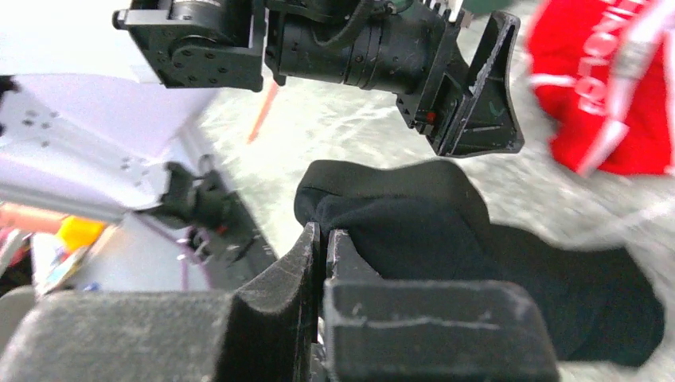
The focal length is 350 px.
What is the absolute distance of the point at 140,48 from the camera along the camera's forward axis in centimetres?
21.1

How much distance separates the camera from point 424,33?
24.4cm

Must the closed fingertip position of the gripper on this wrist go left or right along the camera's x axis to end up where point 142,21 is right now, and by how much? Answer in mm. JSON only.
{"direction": "left", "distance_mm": 110}

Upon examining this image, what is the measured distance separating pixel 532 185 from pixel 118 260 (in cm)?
81.4

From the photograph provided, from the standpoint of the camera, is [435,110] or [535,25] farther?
[535,25]

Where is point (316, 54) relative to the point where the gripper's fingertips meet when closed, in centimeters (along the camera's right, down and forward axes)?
(-1.3, -11.0, 8.5)

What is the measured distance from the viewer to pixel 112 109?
2.206ft

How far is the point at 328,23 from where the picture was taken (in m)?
0.213

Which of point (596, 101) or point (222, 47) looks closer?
point (222, 47)

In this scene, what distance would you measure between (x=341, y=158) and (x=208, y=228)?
10.13 inches

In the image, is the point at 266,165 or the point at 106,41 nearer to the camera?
the point at 106,41

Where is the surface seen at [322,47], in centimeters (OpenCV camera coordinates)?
(-1.4, -9.6, 23.2)

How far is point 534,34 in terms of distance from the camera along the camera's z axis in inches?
15.12

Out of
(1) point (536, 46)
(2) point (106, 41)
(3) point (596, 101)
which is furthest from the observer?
(1) point (536, 46)

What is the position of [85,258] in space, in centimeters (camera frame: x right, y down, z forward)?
(-63.4, 16.9, 83.8)

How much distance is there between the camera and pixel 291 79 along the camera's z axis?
628mm

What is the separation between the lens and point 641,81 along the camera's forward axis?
12.68 inches

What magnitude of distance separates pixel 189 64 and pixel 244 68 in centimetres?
3.5

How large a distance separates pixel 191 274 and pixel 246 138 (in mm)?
262

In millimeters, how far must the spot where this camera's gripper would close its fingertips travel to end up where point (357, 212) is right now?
16

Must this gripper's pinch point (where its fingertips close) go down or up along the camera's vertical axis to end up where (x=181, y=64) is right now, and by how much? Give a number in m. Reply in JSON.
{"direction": "up", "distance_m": 0.099}

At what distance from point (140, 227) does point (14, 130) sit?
1.538ft

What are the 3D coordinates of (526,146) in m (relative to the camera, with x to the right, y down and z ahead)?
(0.200, -0.047, 0.375)

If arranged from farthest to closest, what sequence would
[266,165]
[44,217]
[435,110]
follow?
[44,217], [266,165], [435,110]

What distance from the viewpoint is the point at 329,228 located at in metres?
0.143

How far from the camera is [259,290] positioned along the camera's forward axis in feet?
0.248

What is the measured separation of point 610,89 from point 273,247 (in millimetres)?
456
